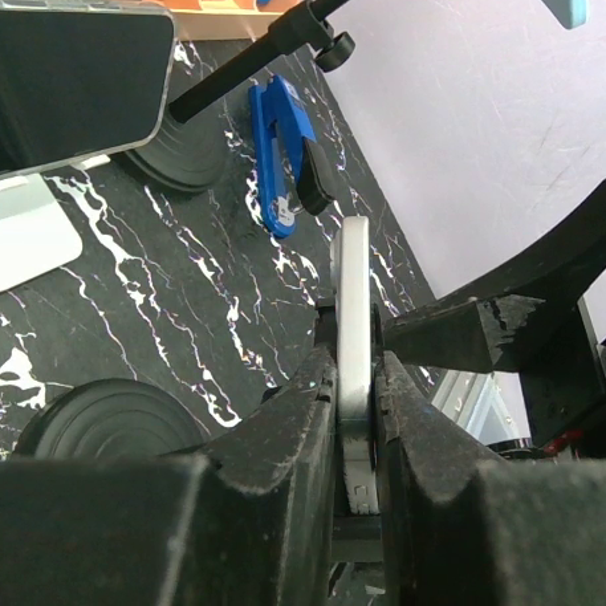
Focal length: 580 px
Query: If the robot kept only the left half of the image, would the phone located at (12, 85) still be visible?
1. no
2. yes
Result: 2
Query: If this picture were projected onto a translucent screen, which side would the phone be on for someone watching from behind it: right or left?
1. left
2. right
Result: 2
